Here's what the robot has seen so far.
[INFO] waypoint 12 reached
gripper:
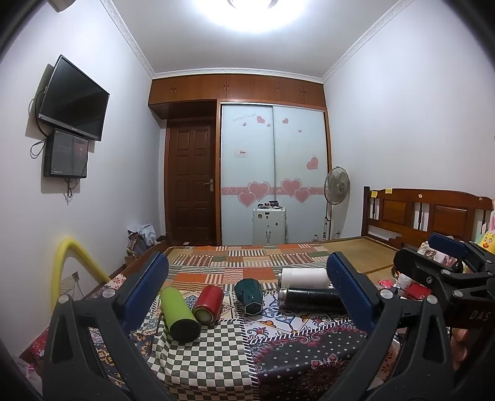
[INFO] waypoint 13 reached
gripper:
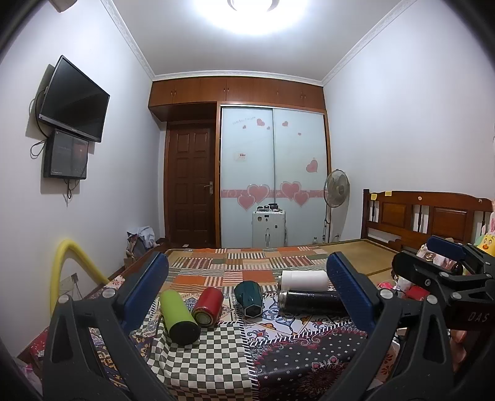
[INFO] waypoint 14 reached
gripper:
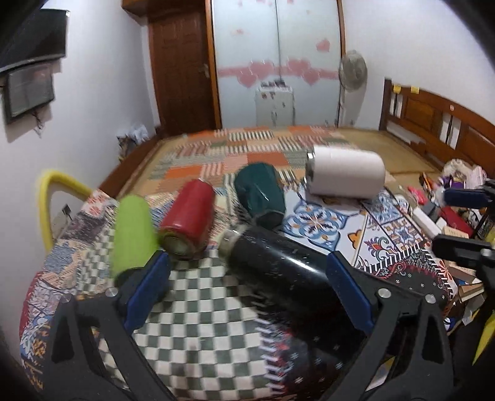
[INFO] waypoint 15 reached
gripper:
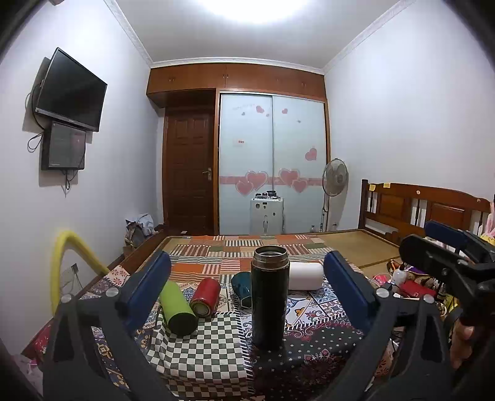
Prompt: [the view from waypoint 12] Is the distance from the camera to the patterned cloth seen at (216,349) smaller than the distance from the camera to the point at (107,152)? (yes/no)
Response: yes

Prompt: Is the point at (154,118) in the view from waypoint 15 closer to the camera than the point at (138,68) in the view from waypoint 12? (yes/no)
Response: no

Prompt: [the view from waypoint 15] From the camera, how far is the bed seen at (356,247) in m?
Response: 1.26

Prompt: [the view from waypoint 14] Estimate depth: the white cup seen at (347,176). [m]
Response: 0.27

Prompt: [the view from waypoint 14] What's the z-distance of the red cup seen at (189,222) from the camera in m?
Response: 0.21

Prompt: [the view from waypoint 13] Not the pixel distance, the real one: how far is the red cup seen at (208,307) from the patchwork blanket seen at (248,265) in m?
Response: 0.87

